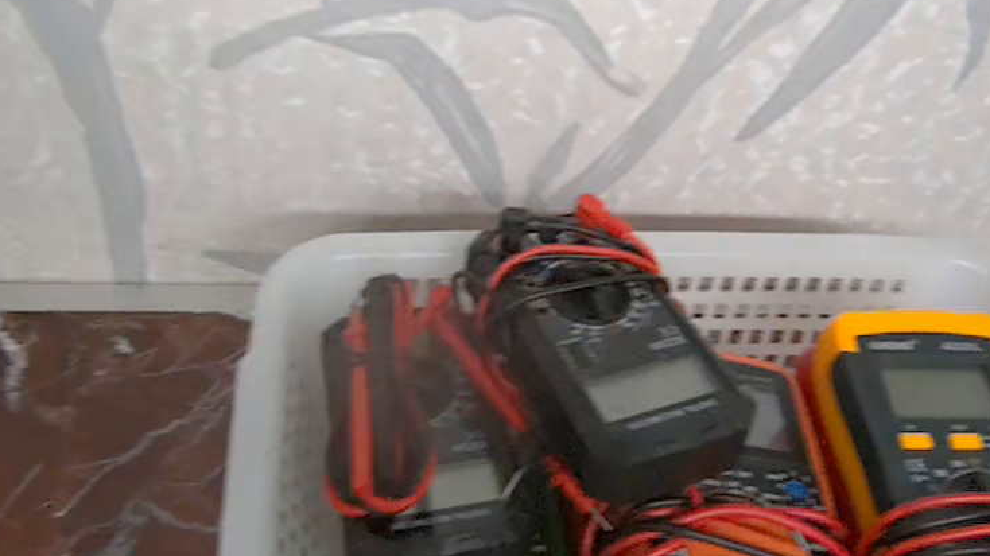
[request] Judging from the image, how far is the black meter seen at x=635, y=403 from the multimeter seen at x=921, y=387? Answer in a sentence.
[reply] As the crow flies, the black meter seen at x=635, y=403 to the multimeter seen at x=921, y=387 is 11.2cm.
[request] What does the black meter seen at x=635, y=403 measure across? Answer in a sentence.
[reply] To grasp the black meter seen at x=635, y=403, the gripper must open about 6.7cm.
[request] I need the length of the black meter seen at x=635, y=403. Answer in a sentence.
[reply] The maximum extent of the black meter seen at x=635, y=403 is roughly 11.6cm.
